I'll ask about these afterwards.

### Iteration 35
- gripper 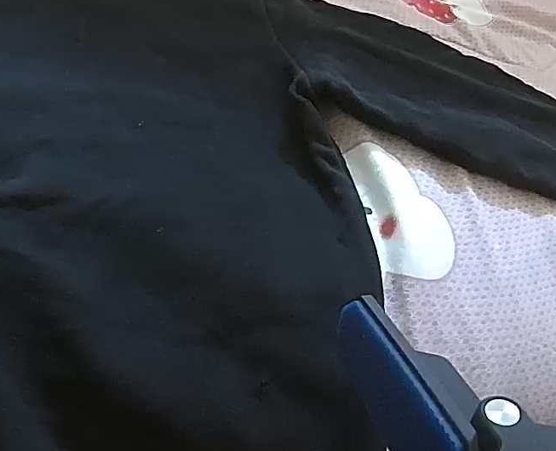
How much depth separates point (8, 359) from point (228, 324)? About 35 millimetres further away.
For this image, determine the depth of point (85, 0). Estimated at 344 millimetres.
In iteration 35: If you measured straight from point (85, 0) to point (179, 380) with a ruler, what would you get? 291 millimetres
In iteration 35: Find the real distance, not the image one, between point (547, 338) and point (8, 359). About 259 millimetres, straight-line.

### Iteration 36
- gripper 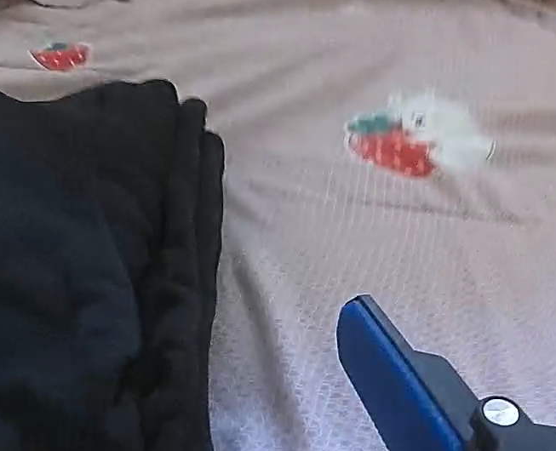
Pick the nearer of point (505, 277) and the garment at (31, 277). The garment at (31, 277) is closest.
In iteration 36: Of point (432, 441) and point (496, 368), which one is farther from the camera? Point (496, 368) is more distant.
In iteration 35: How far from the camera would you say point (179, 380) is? Maybe 200 millimetres.
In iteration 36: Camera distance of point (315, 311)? 235 millimetres or so.
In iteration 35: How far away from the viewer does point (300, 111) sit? Estimated at 295 millimetres.
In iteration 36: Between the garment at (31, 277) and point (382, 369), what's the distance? Around 149 millimetres, point to point.
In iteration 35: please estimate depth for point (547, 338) Roughly 250 millimetres from the viewpoint.
